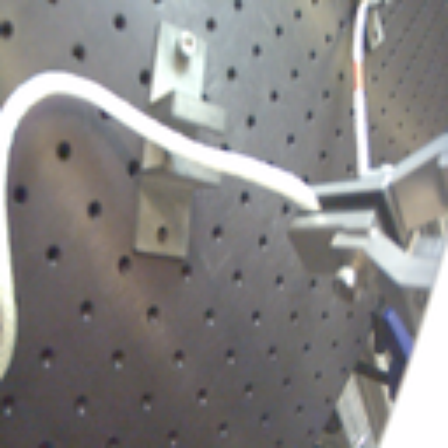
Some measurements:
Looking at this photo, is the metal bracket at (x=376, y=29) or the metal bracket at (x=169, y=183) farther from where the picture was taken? The metal bracket at (x=376, y=29)
